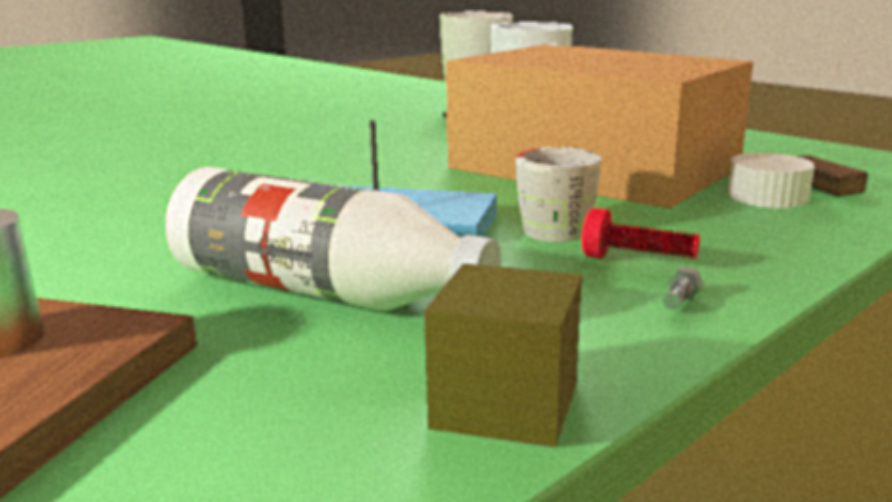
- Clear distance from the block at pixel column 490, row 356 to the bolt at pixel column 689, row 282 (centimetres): 9.0 cm
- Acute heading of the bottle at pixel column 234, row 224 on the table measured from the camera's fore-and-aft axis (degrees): 61 degrees
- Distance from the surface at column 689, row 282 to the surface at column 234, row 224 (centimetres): 23.9 cm
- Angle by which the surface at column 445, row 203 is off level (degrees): 0 degrees
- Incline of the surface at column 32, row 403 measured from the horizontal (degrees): 0 degrees
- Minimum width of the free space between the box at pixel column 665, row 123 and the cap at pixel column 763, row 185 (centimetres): 1.7 cm
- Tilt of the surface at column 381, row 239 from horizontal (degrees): 59 degrees
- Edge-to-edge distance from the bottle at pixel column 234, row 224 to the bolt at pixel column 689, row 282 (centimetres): 8.5 cm
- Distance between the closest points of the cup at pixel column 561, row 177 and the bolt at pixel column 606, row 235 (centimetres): 1.5 cm
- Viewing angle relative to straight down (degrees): 70 degrees
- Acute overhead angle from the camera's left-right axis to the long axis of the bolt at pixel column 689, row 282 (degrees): 59 degrees
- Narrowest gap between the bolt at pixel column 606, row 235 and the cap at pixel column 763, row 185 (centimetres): 14.3 cm
